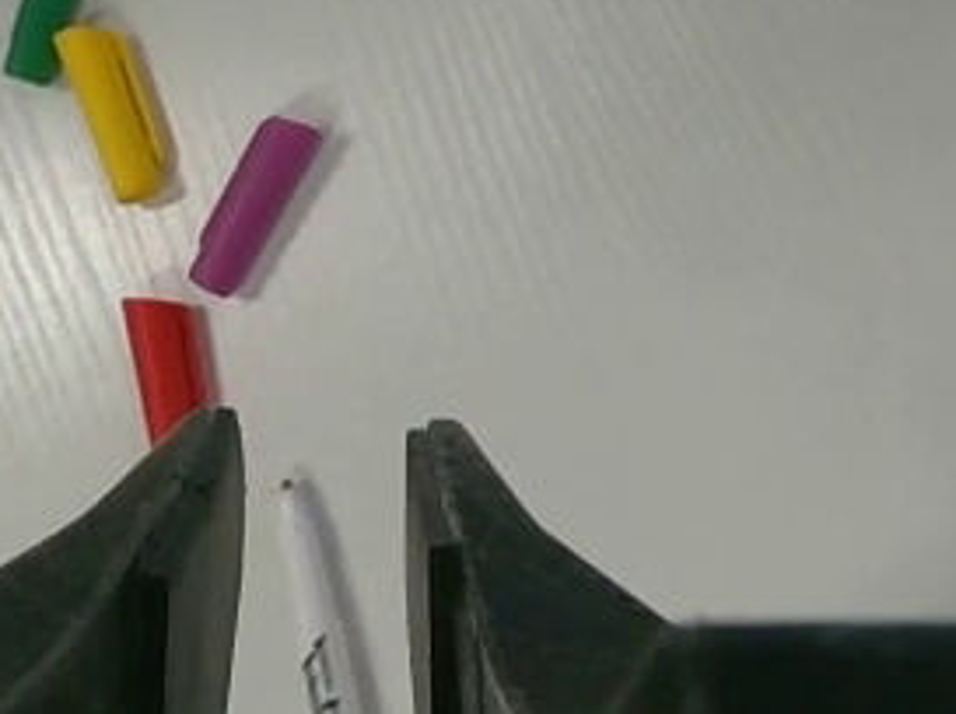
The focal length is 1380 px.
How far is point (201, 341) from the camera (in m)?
0.31
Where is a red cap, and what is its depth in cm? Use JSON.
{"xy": [159, 327], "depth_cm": 30.1}
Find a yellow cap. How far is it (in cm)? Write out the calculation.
Position in the image: (106, 71)
Edges: (85, 25), (153, 194)
Apparent size = √((153 - 85)² + (194 - 25)²) = 182 px
Physical size ≈ 4.1 cm
Distance = focal length · physical size / apparent size = 1380 · 4.1 / 182 = 31.1 cm
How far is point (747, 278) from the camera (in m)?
0.27
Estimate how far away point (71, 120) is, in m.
0.32
